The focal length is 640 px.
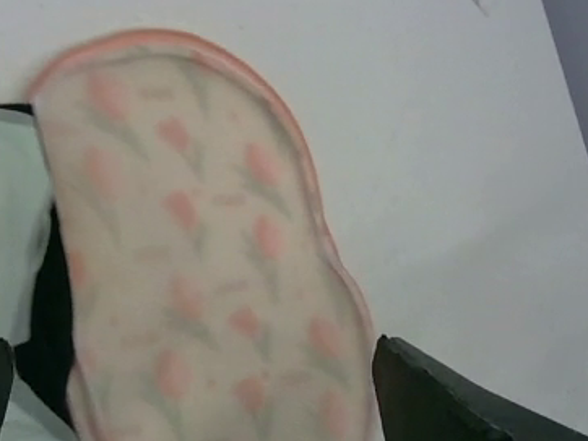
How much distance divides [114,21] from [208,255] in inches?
5.69

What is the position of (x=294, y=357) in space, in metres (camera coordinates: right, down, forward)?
(0.000, 0.086, 0.397)

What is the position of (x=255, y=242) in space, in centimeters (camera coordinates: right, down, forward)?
(-2.4, 1.4, 39.1)

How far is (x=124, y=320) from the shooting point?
33.5cm

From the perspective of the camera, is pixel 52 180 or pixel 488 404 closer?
pixel 488 404

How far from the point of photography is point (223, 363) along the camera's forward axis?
0.367m

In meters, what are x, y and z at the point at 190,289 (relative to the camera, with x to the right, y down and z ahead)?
(-0.060, 0.040, 0.361)

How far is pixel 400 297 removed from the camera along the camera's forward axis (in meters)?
0.455

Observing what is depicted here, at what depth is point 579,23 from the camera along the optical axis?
623 mm

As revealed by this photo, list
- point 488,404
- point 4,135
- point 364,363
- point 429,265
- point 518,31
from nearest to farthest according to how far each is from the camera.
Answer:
point 488,404 < point 4,135 < point 364,363 < point 429,265 < point 518,31

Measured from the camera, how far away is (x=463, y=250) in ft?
1.637

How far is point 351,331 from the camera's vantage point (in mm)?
426

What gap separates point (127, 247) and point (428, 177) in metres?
0.244

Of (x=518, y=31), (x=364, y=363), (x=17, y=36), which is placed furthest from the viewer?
(x=518, y=31)

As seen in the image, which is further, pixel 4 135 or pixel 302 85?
pixel 302 85

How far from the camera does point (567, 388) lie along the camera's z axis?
55.4cm

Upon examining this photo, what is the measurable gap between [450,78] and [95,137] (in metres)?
0.298

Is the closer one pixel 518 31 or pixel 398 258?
pixel 398 258

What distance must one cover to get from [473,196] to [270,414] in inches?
9.66

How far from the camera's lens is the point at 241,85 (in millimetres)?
400

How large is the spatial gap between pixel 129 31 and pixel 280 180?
0.128 m

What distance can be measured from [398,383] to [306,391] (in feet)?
0.887

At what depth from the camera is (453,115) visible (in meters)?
0.512
